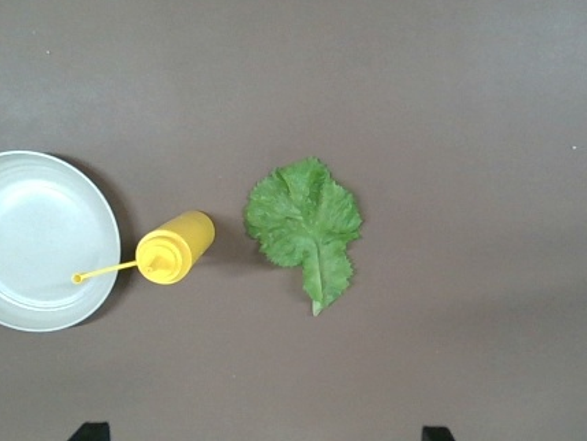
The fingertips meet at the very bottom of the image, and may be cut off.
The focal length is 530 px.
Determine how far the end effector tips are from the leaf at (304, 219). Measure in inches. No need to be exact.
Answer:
16 in.
